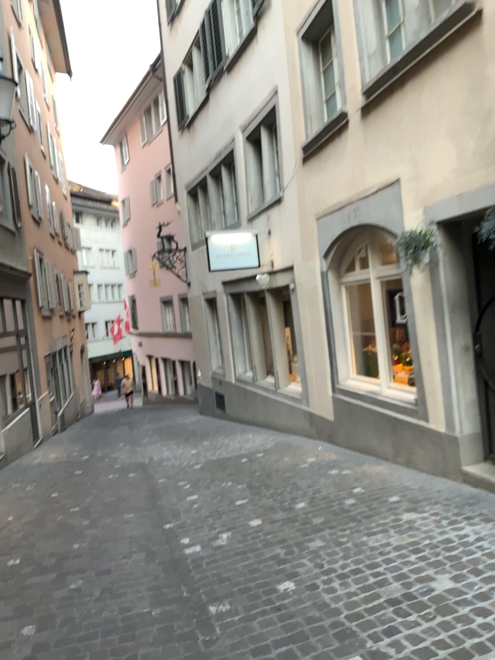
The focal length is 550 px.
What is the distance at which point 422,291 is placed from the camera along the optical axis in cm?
468

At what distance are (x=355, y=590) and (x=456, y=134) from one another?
125 inches

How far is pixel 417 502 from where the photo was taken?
165 inches

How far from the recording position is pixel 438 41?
4.13 m

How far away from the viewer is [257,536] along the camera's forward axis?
13.3ft

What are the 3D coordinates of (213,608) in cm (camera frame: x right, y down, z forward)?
(-19, 156, 308)

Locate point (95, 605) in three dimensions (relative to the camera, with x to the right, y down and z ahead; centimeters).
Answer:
(-90, 164, 327)

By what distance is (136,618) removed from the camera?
10.1ft

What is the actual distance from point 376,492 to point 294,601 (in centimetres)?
177

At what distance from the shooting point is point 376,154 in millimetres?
4926

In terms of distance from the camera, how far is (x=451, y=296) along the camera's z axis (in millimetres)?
4543

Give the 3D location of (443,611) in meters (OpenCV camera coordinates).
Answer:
(0.94, 1.37, 2.68)

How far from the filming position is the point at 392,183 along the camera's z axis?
191 inches

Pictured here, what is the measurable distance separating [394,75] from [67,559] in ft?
15.0

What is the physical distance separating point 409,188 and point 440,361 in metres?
1.47

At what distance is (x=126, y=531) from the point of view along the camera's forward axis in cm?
450
